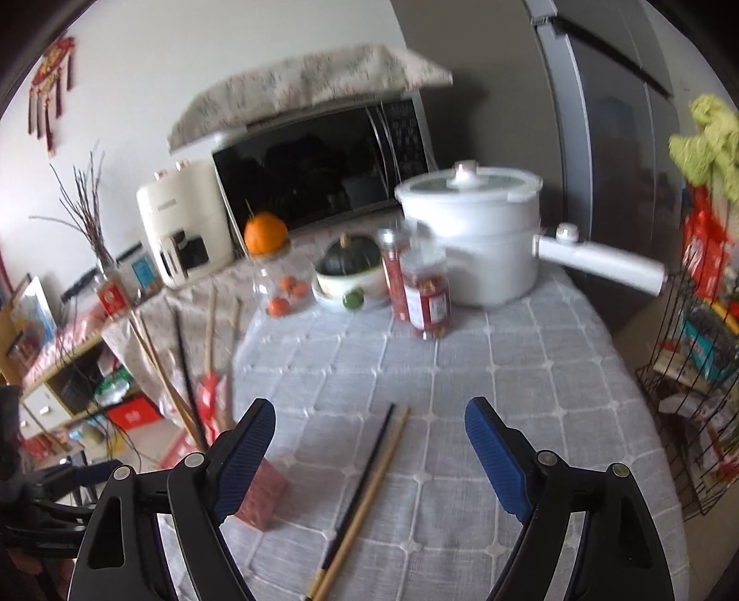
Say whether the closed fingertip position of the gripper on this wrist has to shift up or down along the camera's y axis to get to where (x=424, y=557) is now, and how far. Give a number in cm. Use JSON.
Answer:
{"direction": "down", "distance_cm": 15.2}

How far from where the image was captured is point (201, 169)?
1.668ft

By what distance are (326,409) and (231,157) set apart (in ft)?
1.650

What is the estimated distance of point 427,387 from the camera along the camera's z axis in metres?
0.325

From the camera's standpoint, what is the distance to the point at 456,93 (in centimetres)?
55.0

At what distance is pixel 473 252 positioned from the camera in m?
0.351

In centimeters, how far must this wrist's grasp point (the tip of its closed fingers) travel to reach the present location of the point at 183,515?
9.6

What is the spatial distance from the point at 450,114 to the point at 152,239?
870 mm

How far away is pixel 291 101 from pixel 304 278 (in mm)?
375

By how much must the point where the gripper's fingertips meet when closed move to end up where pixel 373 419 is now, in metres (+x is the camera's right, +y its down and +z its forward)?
(0.001, 0.069, 0.177)

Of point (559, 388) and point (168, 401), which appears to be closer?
point (559, 388)

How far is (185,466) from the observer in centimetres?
6.3

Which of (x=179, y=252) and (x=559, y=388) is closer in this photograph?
(x=559, y=388)

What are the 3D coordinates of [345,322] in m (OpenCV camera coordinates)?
(-0.043, -0.004, 0.469)

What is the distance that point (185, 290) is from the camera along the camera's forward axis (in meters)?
0.596

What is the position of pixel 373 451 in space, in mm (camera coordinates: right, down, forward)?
(2, 129, 271)

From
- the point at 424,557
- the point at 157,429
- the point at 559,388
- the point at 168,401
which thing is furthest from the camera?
the point at 157,429

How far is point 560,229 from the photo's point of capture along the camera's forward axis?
313 mm

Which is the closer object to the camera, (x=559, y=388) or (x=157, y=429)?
(x=559, y=388)

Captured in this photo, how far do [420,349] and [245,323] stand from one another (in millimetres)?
494

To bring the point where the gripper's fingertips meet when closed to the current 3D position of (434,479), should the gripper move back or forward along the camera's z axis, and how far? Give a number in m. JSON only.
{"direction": "forward", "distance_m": 0.102}

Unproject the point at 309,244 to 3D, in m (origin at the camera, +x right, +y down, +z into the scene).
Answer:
(-0.135, -0.176, 0.598)

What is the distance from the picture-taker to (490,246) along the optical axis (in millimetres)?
340

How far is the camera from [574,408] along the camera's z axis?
23.9 cm

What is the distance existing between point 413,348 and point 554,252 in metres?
0.243

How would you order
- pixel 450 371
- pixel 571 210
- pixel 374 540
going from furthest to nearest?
pixel 571 210 > pixel 450 371 > pixel 374 540

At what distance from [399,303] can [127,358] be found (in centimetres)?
78.8
